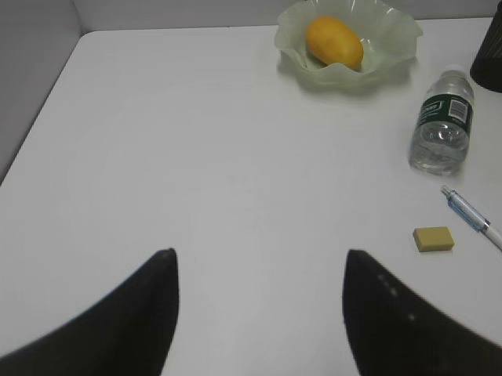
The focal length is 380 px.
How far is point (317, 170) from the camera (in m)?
0.458
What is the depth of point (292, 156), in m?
0.475
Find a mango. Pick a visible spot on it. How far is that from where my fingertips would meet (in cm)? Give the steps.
Where the fingertips would meet: at (259, 288), depth ≈ 12.0 cm
Mango: at (335, 41), depth ≈ 55.6 cm
Ahead = object depth - fingertip depth = 55.6 - 12.0 = 43.6 cm
Right of the fingertips ≈ 11.8 cm
Down from the fingertips ≈ -22.7 cm
Distance = sqrt(ahead^2 + right^2 + down^2) = sqrt(43.6^2 + 11.8^2 + (-22.7)^2) = 50.6 cm
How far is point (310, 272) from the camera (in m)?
0.373
